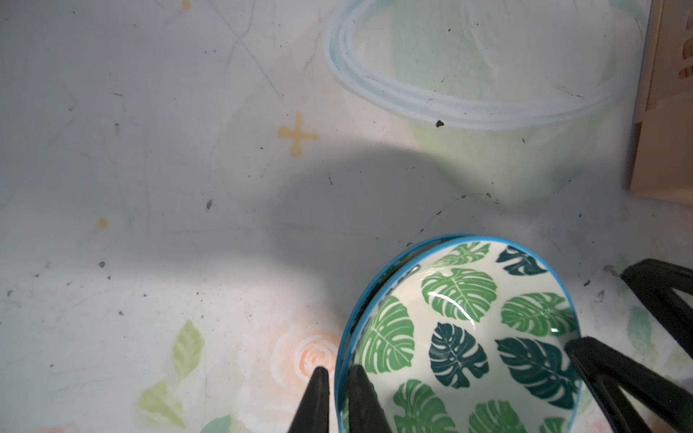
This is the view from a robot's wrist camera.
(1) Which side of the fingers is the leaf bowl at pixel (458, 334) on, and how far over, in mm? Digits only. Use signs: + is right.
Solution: 74
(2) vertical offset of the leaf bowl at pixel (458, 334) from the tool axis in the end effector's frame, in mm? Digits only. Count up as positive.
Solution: -36
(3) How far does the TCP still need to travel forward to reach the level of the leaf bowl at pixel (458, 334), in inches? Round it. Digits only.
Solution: 2
